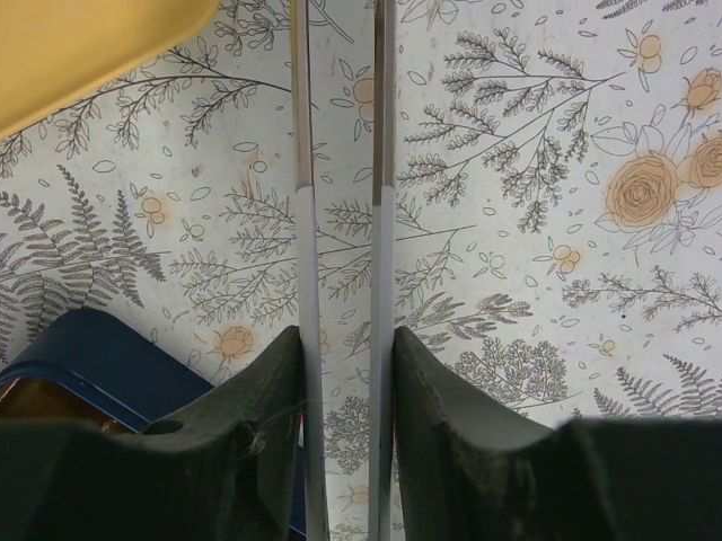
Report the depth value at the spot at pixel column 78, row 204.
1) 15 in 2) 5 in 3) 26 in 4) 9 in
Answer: 4
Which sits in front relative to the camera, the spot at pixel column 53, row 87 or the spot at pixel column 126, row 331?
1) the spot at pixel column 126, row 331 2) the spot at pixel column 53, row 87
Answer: 2
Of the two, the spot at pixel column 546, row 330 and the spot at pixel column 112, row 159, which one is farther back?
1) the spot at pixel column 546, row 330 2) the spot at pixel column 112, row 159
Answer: 1
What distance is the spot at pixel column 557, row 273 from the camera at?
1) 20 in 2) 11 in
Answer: 2
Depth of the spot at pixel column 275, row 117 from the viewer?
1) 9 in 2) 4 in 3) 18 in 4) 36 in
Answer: 1
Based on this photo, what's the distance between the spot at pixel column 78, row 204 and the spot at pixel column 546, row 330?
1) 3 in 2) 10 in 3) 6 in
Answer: 2
